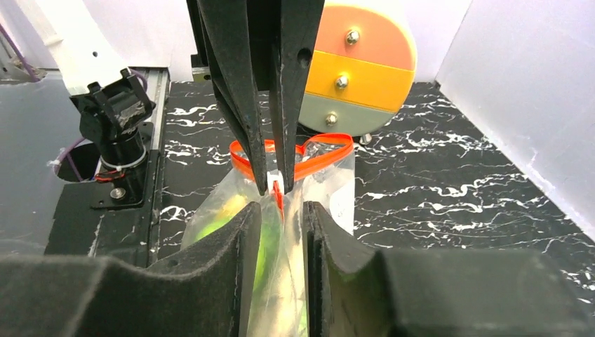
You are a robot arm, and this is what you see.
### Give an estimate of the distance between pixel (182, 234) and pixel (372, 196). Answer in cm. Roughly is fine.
31cm.

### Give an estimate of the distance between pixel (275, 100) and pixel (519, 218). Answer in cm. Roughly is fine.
56cm.

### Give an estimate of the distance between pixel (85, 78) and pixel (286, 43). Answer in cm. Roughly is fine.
33cm.

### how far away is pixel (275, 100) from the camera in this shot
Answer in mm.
172mm.

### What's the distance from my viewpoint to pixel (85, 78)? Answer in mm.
363mm.

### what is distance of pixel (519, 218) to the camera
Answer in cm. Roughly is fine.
53cm.

